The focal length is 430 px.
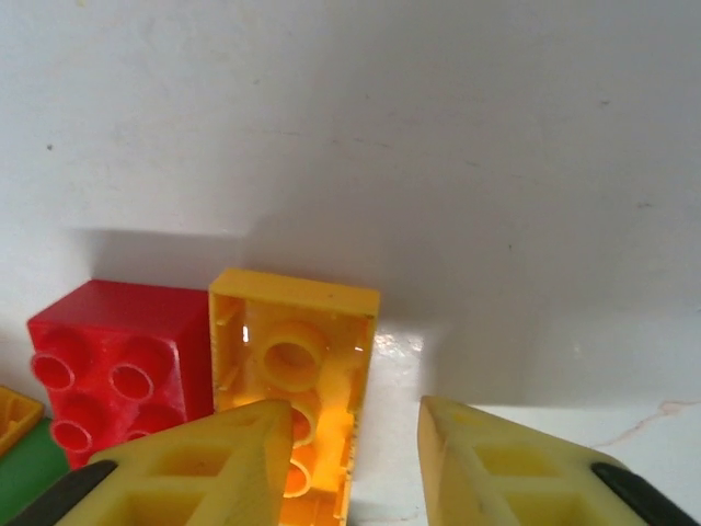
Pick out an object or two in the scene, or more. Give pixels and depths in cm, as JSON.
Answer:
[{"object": "yellow brick", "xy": [294, 363], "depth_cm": 8.9}, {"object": "red brick", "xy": [115, 367], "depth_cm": 8.1}]

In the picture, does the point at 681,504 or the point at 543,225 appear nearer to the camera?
the point at 543,225

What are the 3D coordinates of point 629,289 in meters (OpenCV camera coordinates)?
(0.055, 0.005, 0.083)

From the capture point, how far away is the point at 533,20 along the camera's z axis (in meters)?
0.068

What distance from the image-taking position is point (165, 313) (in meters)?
0.088

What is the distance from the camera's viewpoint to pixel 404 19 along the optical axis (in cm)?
7.0

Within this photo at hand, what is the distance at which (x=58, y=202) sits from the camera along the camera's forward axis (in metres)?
0.092

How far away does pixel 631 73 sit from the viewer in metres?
0.069

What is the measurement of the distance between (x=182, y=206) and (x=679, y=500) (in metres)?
0.133

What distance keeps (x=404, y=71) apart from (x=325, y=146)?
0.019 m

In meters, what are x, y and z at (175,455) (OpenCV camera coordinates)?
(-0.028, 0.031, 0.070)

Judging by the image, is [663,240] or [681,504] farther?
[681,504]

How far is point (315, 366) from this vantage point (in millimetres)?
84

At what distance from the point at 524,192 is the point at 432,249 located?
0.78 inches

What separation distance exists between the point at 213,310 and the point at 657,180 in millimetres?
84

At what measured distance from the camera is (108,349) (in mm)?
84

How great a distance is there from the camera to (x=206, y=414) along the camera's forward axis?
95 mm
